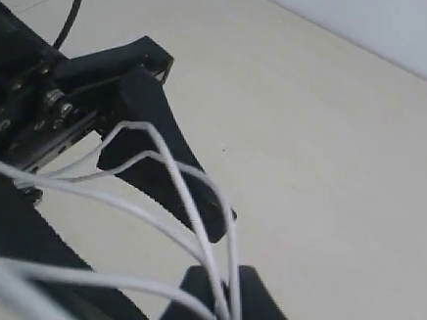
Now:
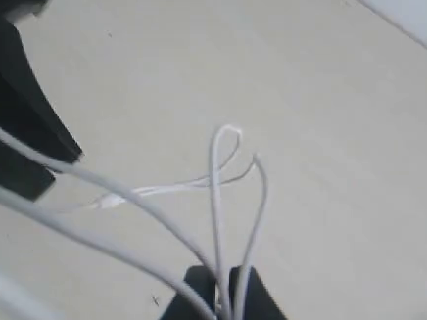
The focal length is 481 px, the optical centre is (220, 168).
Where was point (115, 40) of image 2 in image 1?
[228, 157]
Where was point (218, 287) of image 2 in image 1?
on the gripper
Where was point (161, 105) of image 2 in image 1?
[274, 217]
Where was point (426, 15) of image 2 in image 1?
out of view
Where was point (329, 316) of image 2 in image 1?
out of view
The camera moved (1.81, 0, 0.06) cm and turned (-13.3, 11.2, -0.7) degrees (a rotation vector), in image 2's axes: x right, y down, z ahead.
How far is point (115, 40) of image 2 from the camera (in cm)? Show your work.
Same point in image 1: (228, 157)
Lens distortion: small
Corrected for the turn = (228, 157) rotated by (13.3, -11.2, 0.7) degrees = (132, 41)
Shift in x = 132 - 115 = 17 px
Pixels from centre = 132 - 220 = -88 px
Depth = (focal length * move right - pixels from centre * move ahead) / shift = (481 * 1.81 - (-88) * 0.06) / 17 = (870.61 - (-5.28)) / 17 = 875.89 / 17 = 51.5 cm
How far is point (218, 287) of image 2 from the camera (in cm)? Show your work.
Same point in image 1: it moves with the camera, so can't triangulate
Estimated depth: about 10.6 cm
